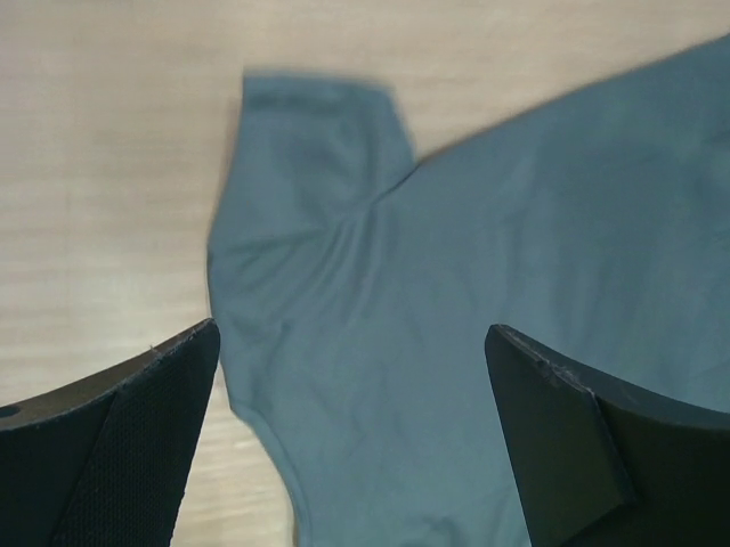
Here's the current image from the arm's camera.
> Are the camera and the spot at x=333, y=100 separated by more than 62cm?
No
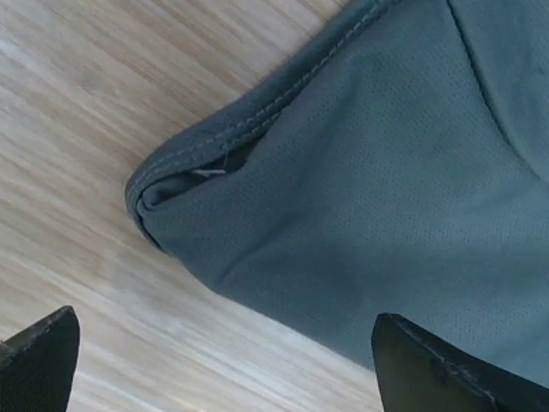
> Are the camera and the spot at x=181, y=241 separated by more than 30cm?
No
